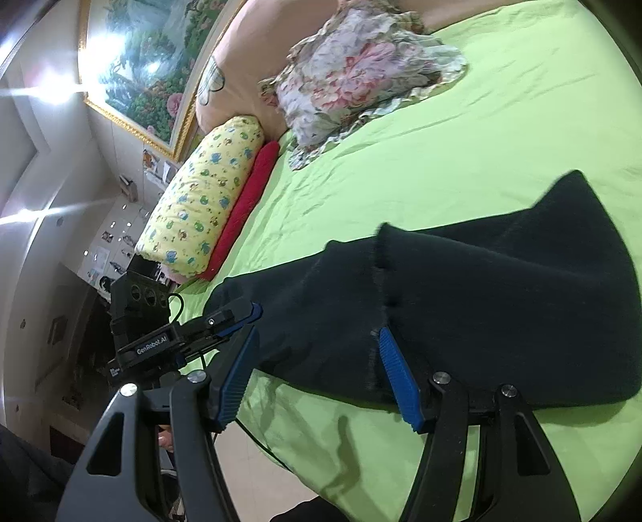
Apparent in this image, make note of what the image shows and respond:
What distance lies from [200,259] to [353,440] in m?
0.58

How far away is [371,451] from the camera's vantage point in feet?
0.47

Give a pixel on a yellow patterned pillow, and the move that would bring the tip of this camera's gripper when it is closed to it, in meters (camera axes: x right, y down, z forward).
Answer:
[204,201], offset (-0.310, -0.208, 0.474)

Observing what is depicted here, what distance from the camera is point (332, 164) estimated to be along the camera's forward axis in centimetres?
42.9

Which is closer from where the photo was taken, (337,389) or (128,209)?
(337,389)

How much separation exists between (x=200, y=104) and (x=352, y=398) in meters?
0.93

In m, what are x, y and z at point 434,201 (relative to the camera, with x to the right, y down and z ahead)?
(0.117, -0.064, 0.225)

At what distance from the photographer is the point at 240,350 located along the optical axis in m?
0.10

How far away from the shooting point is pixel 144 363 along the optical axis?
0.16 metres

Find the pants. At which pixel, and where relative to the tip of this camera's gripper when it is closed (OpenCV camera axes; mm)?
[501, 297], offset (105, -17, -15)

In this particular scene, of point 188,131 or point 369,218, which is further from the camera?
point 188,131

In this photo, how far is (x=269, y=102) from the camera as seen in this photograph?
593mm

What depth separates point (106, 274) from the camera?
7.293 ft

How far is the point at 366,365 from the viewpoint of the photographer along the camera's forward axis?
0.18m

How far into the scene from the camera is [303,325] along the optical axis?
0.847 feet

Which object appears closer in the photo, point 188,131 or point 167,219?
point 167,219

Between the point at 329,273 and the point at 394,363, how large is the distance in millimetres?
163

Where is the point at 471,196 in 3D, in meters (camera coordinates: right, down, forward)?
(0.139, -0.062, 0.188)

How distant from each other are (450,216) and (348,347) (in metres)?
0.15
